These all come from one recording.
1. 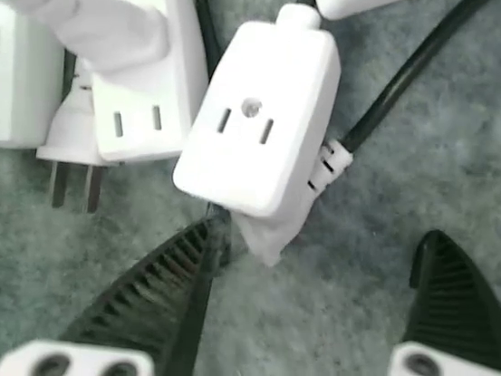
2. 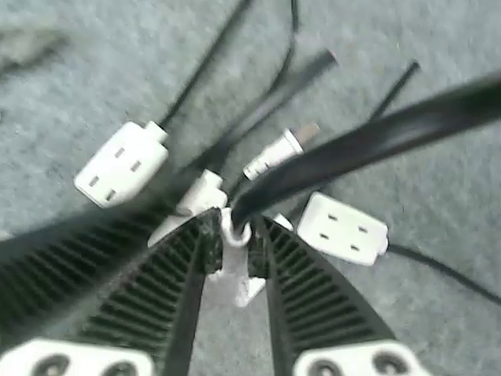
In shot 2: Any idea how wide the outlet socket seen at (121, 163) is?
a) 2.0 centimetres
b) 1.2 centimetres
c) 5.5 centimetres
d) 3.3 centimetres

d

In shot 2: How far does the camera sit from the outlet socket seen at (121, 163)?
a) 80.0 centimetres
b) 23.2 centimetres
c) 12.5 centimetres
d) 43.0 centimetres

b

